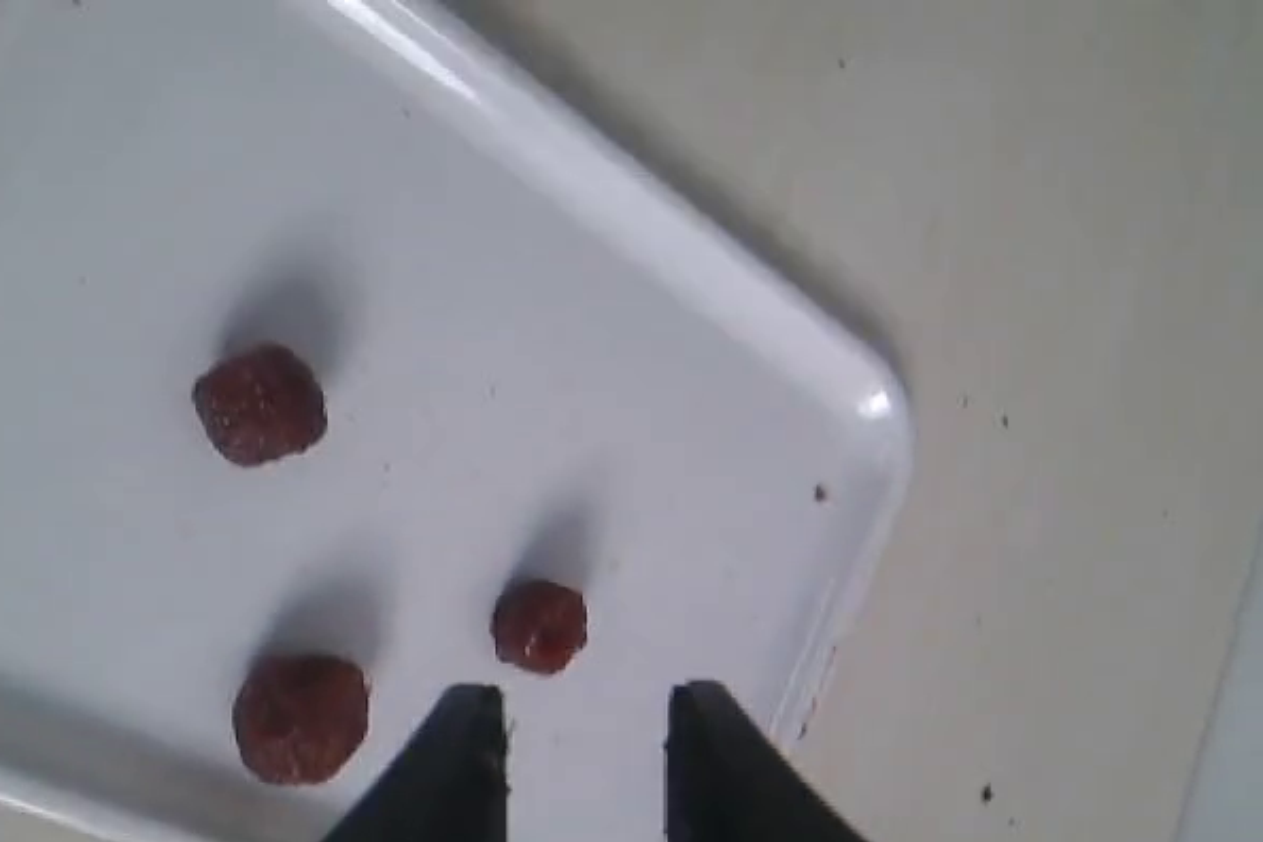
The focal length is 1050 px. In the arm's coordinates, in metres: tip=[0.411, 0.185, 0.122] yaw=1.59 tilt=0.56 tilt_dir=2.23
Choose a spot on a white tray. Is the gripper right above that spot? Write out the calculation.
White tray: pixel (579, 394)
Going straight down, the gripper lands at: (304, 586)
Error right in the picture: about 0.072 m
Error up in the picture: about 0.048 m
Picture right, in the arm's axes = (cos(yaw), sin(yaw)) = (cos(1.59), sin(1.59)) = (-0.019, 1.000)
Picture up, in the arm's axes = (-sin(yaw), cos(yaw)) = (-1.000, -0.019)
Move = error right * picture right + error up * picture up = 0.072 * (-0.019, 1.000) + 0.048 * (-1.000, -0.019) = (-0.049, 0.071) m
Target = tip + move = (0.411, 0.185) + (-0.049, 0.071) = (0.362, 0.256) m
Length of the move = sqrt((-0.049)^2 + 0.071^2) = 0.086 m
Lined up (within 0.02 m)? 0.086 >= 0.02, so no
